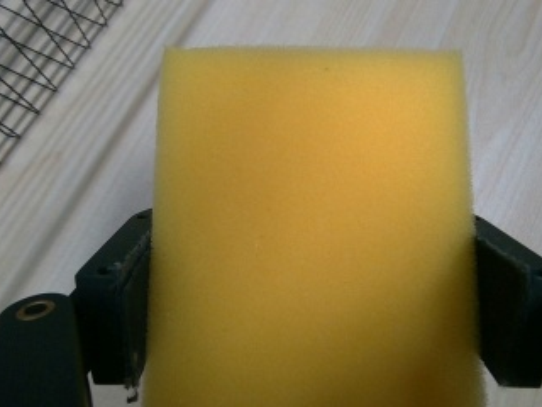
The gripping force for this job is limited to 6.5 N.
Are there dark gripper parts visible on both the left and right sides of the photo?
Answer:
Yes, dark gripper parts are visible on both sides.
Tell me how far into the scene the sponge near 309,221 sits, measured from the camera. Report lengths in centimetres.
Answer:
The distance from the camera to the sponge near 309,221 is 7.2 centimeters.
Looking at this photo, what's the depth of the spot at 65,97 (centimetres)?
Answer:
The spot at 65,97 lies at roughly 16.7 centimeters from the camera.
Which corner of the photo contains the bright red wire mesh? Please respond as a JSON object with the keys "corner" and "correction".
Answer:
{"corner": "top left", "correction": "The wire mesh is black, not bright red."}
Give an estimate of the distance between the sponge near 309,221 and the spot at 27,75. Report lengths in centimetres.
Answer:
Taking depth into account, the sponge near 309,221 and the spot at 27,75 are 16.6 centimeters apart.
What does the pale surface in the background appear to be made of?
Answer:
The pale surface appears to be made of wood or a wood-effect material.
Which has the larger distance to the camera, the spot at 442,41 or the spot at 215,187?
Answer:
Comparing the spot at 215,187 and the spot at 442,41, the more distant object is the spot at 442,41.
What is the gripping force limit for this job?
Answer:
The limit is 6.5 N.
